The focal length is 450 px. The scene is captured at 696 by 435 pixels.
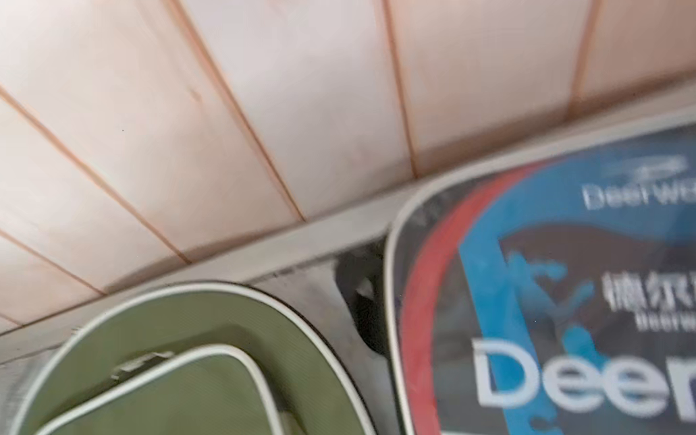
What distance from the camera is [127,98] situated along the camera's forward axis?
0.169m

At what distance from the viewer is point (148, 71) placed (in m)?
0.162

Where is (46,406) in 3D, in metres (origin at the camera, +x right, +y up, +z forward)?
(-0.155, -0.092, 0.199)

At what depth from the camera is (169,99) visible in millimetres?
175

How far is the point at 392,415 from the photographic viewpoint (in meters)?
0.194

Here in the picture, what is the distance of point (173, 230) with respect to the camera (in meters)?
0.244

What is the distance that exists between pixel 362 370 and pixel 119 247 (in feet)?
0.504

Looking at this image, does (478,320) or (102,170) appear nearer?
(478,320)

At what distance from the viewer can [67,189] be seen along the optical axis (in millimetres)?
199

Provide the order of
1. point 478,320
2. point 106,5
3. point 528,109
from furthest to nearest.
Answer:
point 528,109 > point 478,320 > point 106,5

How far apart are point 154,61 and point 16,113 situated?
6.3 centimetres

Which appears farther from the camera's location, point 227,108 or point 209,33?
point 227,108

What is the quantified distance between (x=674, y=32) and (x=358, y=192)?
0.129 metres

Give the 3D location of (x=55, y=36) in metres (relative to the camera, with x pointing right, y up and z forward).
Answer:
(-0.100, 0.060, 0.141)

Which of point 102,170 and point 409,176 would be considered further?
point 409,176

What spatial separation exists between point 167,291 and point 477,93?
0.538 ft

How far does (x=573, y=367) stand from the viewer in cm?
15.8

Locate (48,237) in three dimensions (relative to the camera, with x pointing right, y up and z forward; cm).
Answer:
(-16.8, -0.9, 22.4)

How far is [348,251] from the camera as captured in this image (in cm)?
22.7

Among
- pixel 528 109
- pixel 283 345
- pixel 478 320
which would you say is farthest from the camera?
pixel 528 109

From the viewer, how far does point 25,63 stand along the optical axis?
5.71 inches

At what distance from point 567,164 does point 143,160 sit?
0.167 metres

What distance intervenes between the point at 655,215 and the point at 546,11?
7.4cm
